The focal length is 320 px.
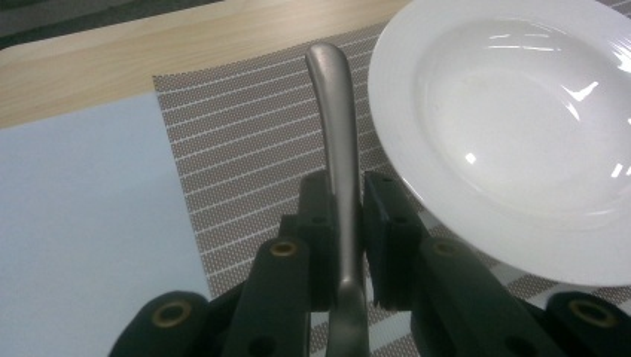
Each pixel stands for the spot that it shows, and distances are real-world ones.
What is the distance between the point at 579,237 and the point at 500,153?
0.213ft

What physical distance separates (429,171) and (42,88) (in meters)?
0.283

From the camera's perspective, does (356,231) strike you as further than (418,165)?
No

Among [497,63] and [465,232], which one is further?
[497,63]

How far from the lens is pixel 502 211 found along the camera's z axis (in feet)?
0.574

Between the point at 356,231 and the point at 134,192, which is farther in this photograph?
the point at 134,192

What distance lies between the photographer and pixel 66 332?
163mm

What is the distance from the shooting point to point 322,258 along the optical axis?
7.5 cm

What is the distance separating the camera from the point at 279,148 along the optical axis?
21.0cm

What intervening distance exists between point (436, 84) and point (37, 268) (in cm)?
26.3

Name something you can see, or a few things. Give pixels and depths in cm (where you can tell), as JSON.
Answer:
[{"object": "grey metal utensil", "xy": [332, 95]}, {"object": "striped placemat", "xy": [246, 149], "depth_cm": 20.8}, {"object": "plate", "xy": [505, 127], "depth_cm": 21.6}]

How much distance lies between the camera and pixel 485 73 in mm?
230

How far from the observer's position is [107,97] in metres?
0.241

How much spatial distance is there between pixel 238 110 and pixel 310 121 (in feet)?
0.161

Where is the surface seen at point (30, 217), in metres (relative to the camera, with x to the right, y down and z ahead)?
(-0.164, 0.022, 0.184)

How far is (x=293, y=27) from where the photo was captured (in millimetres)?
276

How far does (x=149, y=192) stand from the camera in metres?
0.193

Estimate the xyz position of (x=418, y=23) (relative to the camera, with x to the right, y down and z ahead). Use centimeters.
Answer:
(6.9, -10.4, 21.4)
